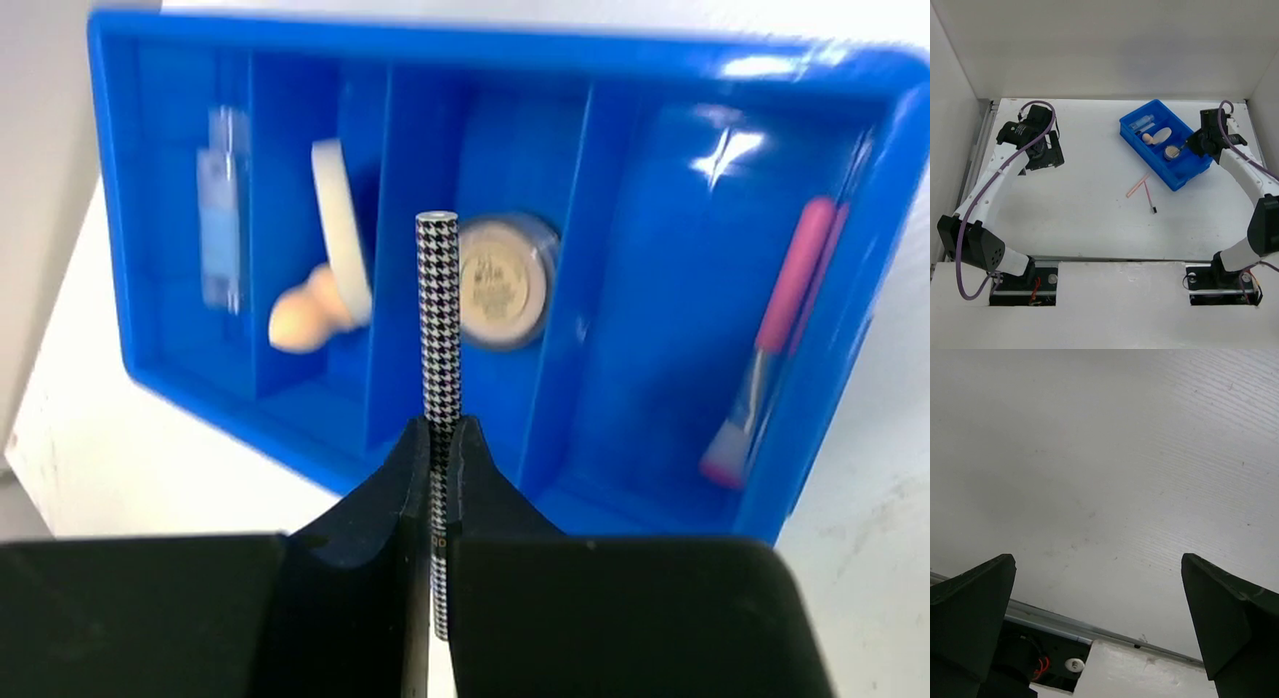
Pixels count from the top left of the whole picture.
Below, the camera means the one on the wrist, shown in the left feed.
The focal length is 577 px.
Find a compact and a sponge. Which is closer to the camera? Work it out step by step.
Compact: pixel (500, 284), depth: about 25.8 cm
Sponge: pixel (308, 320), depth: about 30.2 cm
Comparison: 25.8 < 30.2
Answer: compact
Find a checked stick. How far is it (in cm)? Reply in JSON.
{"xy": [437, 314], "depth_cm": 13.2}
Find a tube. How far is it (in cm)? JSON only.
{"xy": [221, 234], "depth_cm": 33.0}
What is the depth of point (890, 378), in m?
0.215
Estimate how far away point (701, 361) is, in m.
0.245
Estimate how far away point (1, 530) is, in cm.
77.3
